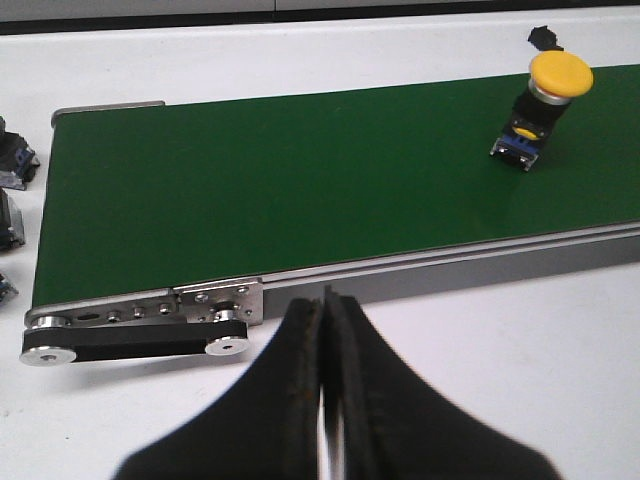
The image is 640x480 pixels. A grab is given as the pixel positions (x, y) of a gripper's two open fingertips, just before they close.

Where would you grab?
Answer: [[498, 85], [585, 125]]

